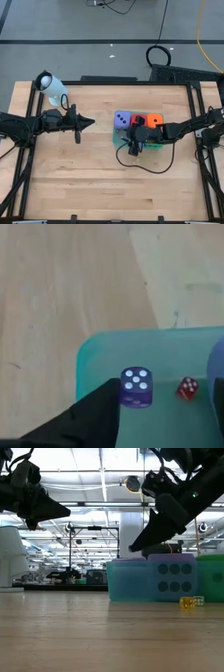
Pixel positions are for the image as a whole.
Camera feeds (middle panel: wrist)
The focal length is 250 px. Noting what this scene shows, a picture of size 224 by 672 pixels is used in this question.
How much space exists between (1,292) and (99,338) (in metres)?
0.105

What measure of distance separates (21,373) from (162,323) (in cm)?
13.0

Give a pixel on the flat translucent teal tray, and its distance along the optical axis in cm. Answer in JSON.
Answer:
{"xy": [103, 352], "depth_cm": 21.5}

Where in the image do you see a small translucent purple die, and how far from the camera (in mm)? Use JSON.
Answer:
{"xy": [136, 388], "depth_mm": 99}

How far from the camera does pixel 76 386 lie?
0.651 ft

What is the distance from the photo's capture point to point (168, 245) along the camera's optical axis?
295mm

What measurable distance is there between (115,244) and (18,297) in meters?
0.124

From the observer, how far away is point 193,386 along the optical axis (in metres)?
0.196

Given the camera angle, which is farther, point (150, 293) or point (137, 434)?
point (150, 293)

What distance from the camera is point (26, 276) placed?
0.261m

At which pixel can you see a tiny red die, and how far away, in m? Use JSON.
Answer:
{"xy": [186, 388], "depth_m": 0.195}

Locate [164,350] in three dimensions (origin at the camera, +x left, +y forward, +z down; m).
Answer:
(-0.047, 0.217, 0.013)

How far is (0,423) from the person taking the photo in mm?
183

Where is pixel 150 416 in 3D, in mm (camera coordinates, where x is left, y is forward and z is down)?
(-30, 186, 62)

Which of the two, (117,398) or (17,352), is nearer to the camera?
(117,398)

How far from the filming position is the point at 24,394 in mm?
194

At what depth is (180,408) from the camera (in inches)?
7.44

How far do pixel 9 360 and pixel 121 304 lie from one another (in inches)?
4.33

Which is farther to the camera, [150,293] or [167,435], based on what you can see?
[150,293]

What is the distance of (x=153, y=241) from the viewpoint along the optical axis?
298 millimetres
